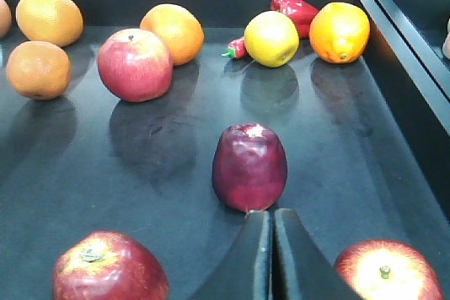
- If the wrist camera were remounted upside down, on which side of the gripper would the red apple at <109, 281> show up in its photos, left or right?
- right
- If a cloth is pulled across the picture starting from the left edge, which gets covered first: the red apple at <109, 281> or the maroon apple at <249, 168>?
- the red apple
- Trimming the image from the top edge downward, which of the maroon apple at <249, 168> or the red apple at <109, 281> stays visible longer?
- the red apple
